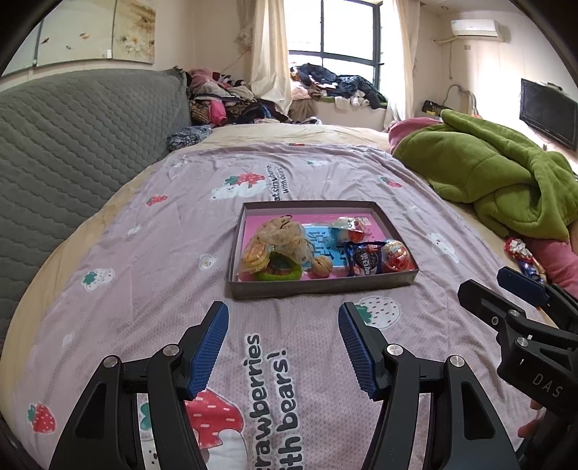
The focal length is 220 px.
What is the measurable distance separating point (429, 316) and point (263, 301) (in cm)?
25.2

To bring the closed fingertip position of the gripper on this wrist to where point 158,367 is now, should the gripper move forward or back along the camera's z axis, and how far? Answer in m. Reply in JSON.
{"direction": "back", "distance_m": 0.068}

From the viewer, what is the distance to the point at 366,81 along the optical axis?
229.1 centimetres

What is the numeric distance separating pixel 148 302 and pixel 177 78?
176.3cm

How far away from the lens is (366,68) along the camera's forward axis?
2.458m

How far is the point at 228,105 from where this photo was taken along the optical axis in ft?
5.250

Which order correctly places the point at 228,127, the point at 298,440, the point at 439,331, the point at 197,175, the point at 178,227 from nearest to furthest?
the point at 298,440
the point at 439,331
the point at 178,227
the point at 197,175
the point at 228,127

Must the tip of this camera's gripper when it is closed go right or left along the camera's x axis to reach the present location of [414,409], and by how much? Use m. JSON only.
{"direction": "right", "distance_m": 0.039}

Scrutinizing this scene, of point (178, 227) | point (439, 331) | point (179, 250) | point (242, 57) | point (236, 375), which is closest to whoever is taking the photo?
point (236, 375)

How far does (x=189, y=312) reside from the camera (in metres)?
0.285

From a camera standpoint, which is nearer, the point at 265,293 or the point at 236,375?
the point at 236,375

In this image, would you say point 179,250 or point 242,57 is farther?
point 242,57

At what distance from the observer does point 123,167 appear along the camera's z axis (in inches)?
28.16

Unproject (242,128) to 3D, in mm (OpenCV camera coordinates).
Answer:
(-303, -836, 1383)

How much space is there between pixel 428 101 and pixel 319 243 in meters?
3.358

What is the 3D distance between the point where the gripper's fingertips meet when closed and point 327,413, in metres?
0.150

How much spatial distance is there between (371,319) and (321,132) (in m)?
1.286

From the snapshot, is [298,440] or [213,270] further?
[213,270]

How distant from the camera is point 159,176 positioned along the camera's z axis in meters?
0.676

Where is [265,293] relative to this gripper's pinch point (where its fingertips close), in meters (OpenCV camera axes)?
(-0.028, 0.030, 0.186)

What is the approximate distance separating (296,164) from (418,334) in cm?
63.1

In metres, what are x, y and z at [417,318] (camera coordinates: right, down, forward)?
(0.195, 0.104, 0.276)

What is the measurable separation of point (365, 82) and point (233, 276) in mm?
3225

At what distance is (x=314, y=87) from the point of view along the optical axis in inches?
89.68

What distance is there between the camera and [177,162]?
0.784m

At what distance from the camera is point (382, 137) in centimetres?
126.7

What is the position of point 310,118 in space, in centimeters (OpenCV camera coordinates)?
(29.1, -152.0, 228.8)
